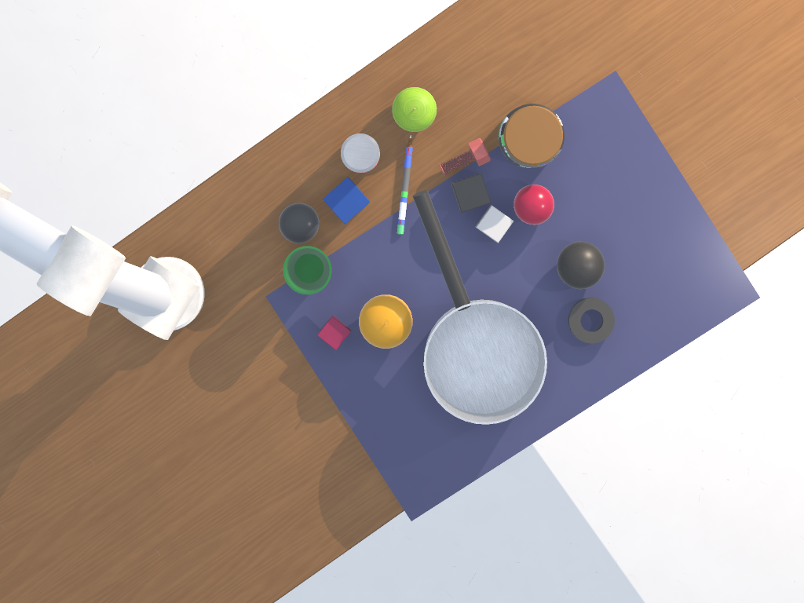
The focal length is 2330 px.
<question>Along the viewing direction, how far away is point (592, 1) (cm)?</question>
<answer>The camera is 328 centimetres from point (592, 1).</answer>
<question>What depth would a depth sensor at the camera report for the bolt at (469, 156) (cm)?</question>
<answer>The camera is 326 centimetres from the bolt at (469, 156).</answer>
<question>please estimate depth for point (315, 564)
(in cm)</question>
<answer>Its depth is about 332 centimetres.</answer>
